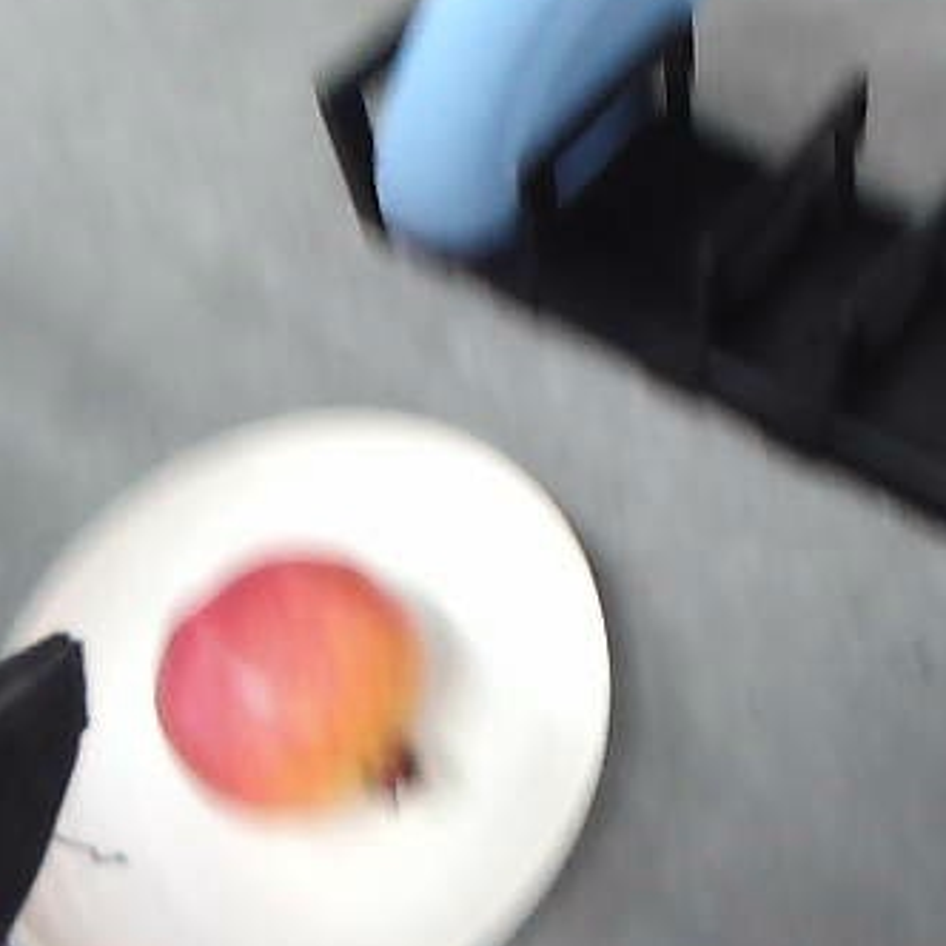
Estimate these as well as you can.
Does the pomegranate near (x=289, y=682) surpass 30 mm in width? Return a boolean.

True

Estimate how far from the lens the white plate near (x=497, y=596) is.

44.2 cm

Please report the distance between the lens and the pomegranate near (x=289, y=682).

34.8 cm

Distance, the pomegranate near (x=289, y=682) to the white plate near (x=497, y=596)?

10.7 cm

